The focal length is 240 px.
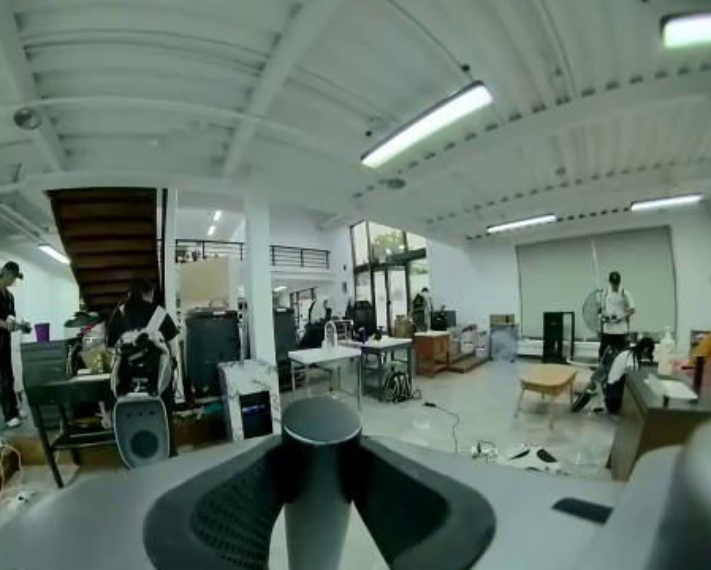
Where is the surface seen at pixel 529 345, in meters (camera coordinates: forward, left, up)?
(4.876, -3.997, -1.232)

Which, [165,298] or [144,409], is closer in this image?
[144,409]

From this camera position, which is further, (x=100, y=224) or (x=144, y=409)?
(x=100, y=224)

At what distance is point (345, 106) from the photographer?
1.786 m

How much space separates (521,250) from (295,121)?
5.596 meters

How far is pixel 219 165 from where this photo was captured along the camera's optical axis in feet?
6.991

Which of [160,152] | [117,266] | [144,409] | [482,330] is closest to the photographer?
[144,409]

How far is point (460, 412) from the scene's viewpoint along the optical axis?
2.545 metres

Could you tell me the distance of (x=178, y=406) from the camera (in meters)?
1.754

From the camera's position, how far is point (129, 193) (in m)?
1.859

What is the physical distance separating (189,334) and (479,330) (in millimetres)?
5988

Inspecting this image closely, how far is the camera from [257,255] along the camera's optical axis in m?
2.349

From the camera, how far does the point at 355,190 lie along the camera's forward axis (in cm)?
330.7

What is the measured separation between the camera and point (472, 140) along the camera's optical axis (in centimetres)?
220.4

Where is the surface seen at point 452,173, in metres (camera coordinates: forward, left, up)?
(2.920, -1.227, 1.408)

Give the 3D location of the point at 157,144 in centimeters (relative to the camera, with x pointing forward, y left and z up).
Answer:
(159.7, 169.1, 136.2)

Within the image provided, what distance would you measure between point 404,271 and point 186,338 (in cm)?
486.0

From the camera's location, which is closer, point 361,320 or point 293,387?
point 293,387

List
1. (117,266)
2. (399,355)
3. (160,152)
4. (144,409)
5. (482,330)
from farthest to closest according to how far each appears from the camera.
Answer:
(482,330), (399,355), (117,266), (160,152), (144,409)

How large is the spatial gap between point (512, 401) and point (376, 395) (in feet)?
6.072

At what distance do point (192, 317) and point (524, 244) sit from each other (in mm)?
6614

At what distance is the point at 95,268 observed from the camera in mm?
2092

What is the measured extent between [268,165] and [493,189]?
3.028 m
